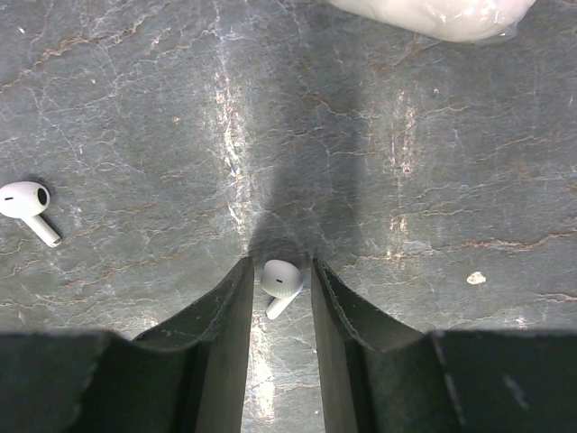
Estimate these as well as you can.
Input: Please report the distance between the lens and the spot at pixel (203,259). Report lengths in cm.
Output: 15.7
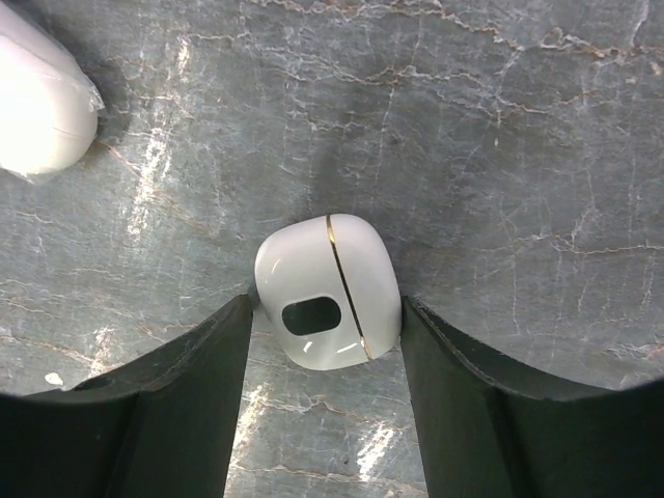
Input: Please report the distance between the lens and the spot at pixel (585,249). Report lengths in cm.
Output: 14.5
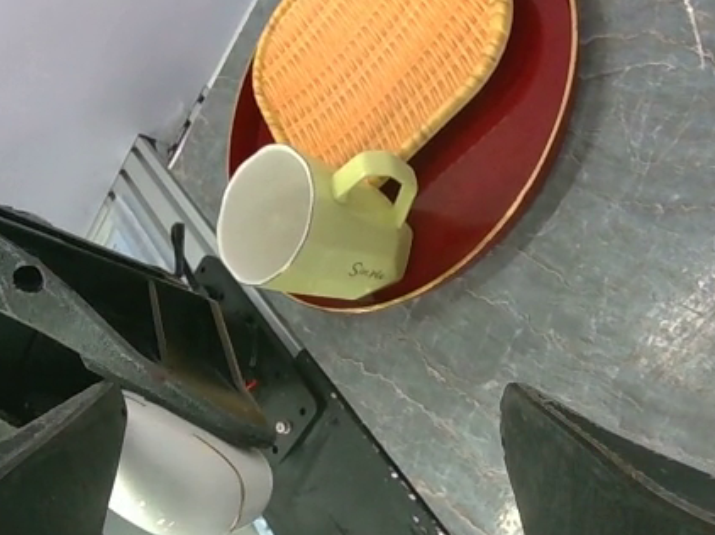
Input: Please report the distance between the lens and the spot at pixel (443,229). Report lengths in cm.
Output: 43.9
